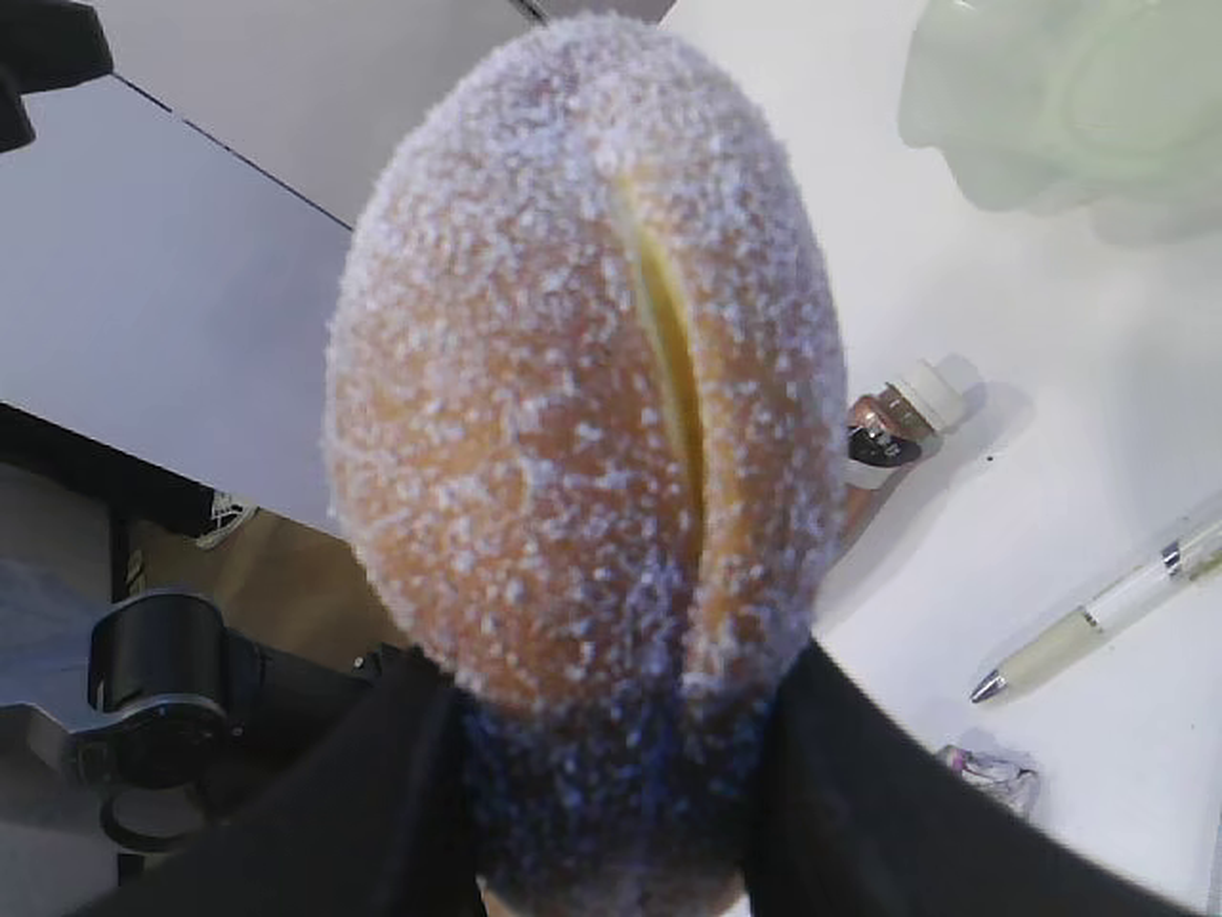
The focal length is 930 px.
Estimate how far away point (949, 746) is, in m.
0.358
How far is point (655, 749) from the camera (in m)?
0.084
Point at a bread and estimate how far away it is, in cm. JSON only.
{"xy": [583, 438], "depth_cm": 8.2}
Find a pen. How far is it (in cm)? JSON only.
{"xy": [1194, 553], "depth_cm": 34.0}
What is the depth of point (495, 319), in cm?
8.4
